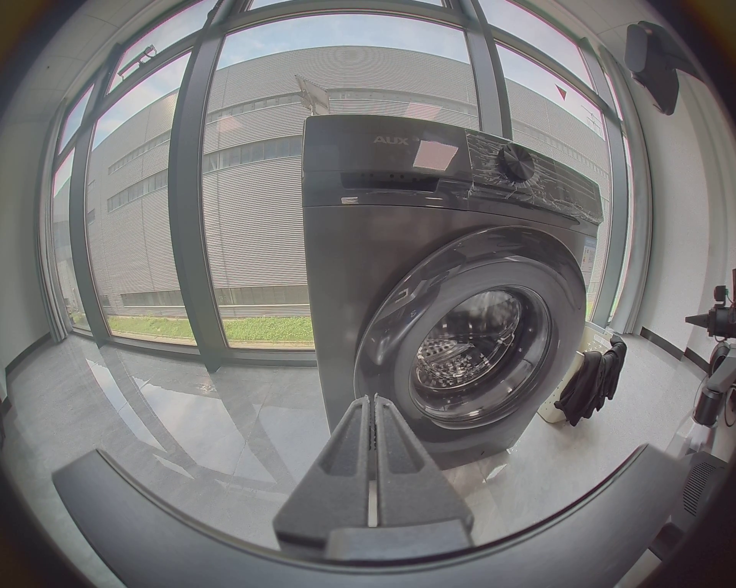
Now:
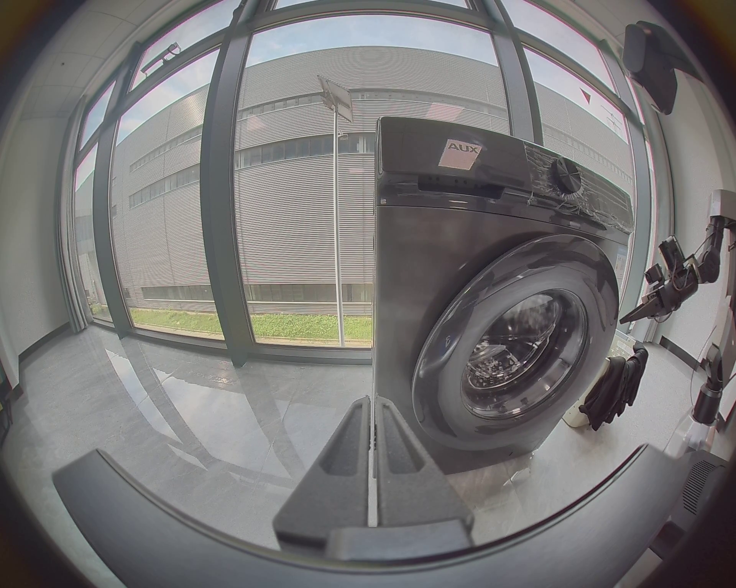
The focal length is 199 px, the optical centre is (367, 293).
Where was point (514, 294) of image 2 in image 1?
[462, 291]
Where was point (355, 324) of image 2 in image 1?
hidden
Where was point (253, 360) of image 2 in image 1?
[227, 365]
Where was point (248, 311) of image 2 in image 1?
[223, 315]
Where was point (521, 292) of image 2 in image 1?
[470, 288]
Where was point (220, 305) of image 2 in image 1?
[190, 310]
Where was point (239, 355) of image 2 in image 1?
[212, 360]
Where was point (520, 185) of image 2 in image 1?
[464, 176]
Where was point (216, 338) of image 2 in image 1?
[192, 344]
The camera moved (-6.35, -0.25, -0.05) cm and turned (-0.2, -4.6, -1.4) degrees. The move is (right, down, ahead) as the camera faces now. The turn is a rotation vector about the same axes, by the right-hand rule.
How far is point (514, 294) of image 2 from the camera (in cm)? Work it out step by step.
Match in image 1: (462, 291)
Lens distortion: too large to triangulate
Depth: about 23.9 cm
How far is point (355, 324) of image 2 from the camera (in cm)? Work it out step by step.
Match in image 1: hidden, so can't triangulate
Depth: about 102.4 cm
